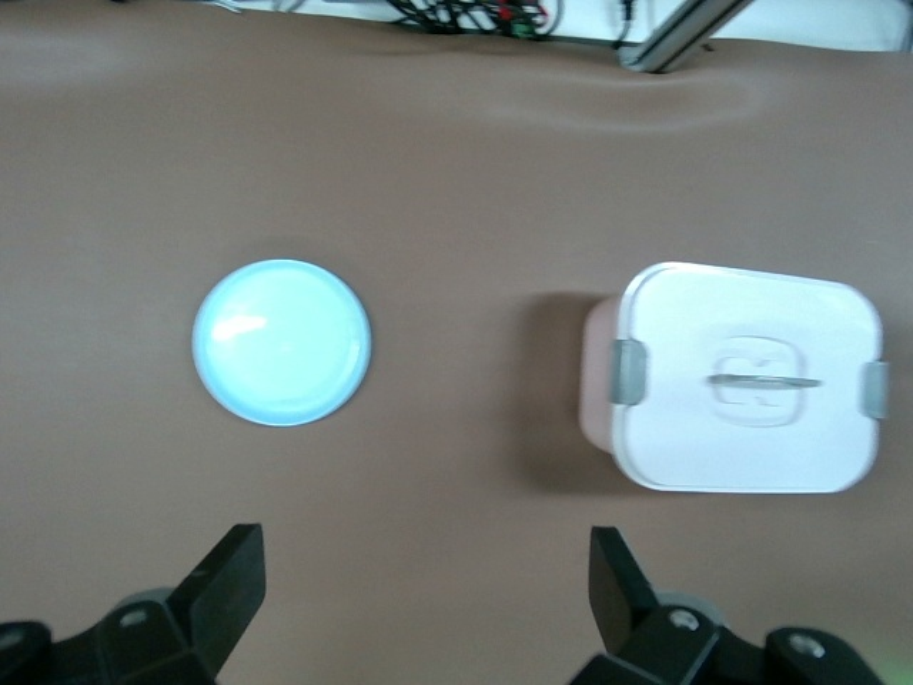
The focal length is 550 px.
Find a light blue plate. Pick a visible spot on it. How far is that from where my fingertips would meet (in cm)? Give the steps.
Where the fingertips would meet: at (426, 557), depth ≈ 16.4 cm
Light blue plate: at (280, 328), depth ≈ 62.7 cm
Forward = object depth − fingertip depth = 62.7 − 16.4 = 46.3 cm
Right of the fingertips ≈ -19.5 cm
Down from the fingertips ≈ -8.5 cm
Distance = √(forward² + right² + down²) = √(46.3² + (-19.5)² + (-8.5)²) = 51.0 cm
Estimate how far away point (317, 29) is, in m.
0.647
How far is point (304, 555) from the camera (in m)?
0.633
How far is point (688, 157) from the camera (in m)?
0.755
